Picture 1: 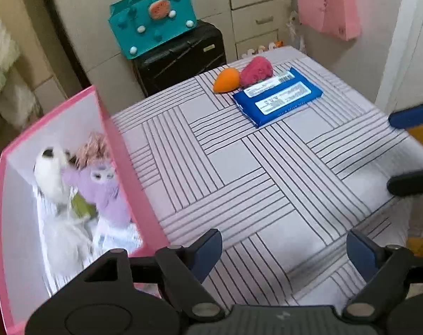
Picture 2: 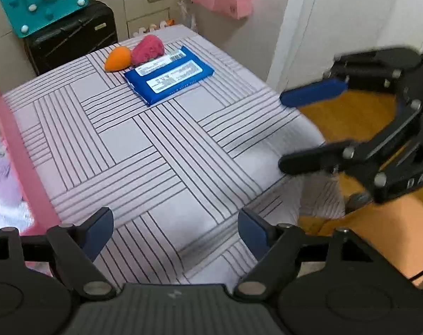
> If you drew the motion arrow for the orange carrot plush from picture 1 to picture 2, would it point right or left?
left
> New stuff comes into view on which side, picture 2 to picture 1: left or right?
left
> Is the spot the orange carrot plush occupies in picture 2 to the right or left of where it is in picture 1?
left
